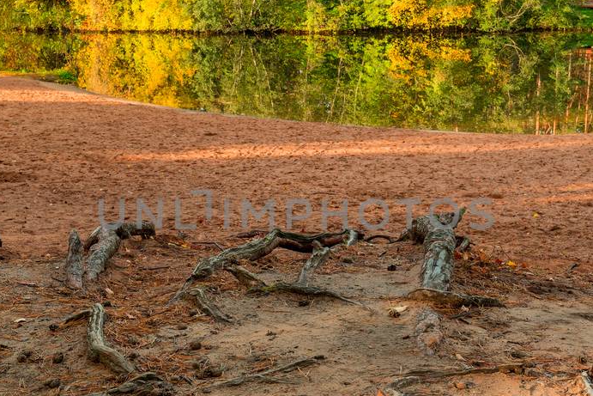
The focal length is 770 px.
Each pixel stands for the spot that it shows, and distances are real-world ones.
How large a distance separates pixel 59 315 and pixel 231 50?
36597mm

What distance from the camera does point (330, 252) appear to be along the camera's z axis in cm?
568

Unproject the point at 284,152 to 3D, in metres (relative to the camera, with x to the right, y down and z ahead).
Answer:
(-0.19, -0.72, 12.21)

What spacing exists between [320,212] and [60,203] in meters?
2.84

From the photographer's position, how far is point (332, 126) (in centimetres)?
1553

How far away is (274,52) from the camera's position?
37.9 meters

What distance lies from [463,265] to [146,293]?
2.20 m

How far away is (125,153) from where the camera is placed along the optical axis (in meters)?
11.9

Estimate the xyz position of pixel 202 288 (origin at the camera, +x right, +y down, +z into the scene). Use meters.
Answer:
(-0.56, 0.53, 4.57)

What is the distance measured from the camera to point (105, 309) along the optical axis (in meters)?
4.15

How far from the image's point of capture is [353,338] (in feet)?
12.2

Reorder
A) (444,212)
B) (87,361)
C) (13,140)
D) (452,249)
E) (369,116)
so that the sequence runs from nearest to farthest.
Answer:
(87,361) < (452,249) < (444,212) < (13,140) < (369,116)

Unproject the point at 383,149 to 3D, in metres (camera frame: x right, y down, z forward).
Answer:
(1.42, -0.79, 12.68)

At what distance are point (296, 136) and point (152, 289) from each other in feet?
31.2

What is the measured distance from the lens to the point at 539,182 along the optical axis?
10.0m

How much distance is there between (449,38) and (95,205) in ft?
133

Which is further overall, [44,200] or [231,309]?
[44,200]

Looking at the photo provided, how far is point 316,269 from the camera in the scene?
16.7 ft

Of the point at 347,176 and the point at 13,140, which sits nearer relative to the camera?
the point at 347,176

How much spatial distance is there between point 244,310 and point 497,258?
2.60 meters

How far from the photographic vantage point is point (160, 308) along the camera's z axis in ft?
13.9

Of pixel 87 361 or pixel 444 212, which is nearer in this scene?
pixel 87 361

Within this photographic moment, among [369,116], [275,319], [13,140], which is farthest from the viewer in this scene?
[369,116]
